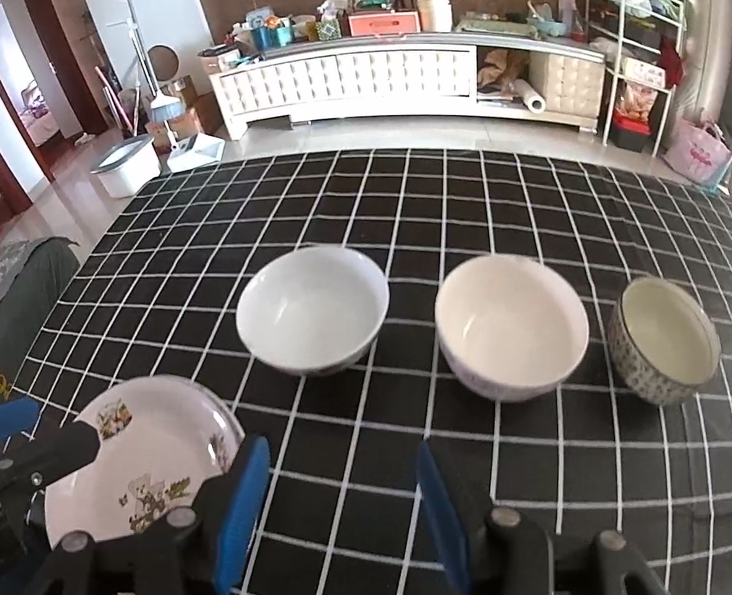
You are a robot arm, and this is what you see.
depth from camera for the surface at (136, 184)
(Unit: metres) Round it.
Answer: That's 1.42 metres.
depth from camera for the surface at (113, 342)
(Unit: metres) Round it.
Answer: That's 0.33 metres.
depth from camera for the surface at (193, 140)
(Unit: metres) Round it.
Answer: That's 1.57 metres.
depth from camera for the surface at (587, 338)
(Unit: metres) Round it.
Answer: That's 0.22 metres.
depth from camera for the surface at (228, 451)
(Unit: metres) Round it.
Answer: That's 0.21 metres.
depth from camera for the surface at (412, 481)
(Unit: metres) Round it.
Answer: That's 0.23 metres.
